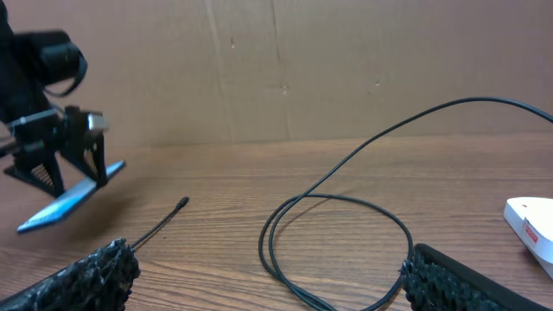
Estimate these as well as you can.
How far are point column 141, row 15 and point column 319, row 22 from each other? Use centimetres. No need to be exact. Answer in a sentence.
The 3D distance between point column 141, row 15 and point column 319, row 22 comes to 40 cm.
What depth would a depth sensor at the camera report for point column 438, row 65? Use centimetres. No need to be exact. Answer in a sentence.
The estimated depth of point column 438, row 65 from the camera is 52 cm.
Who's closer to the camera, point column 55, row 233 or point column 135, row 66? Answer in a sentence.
In this photo, of point column 55, row 233 and point column 135, row 66, the one closer to the camera is point column 55, row 233.
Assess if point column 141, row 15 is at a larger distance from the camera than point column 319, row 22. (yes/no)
yes
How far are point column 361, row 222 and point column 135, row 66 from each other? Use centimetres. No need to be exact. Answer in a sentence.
The distance separating point column 361, row 222 and point column 135, row 66 is roughly 63 cm.
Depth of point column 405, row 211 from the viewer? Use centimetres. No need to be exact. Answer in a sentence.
From where the picture was taken, point column 405, row 211 is about 38 cm away.
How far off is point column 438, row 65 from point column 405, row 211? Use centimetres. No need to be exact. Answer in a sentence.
The direct distance between point column 405, row 211 and point column 438, row 65 works out to 31 cm.
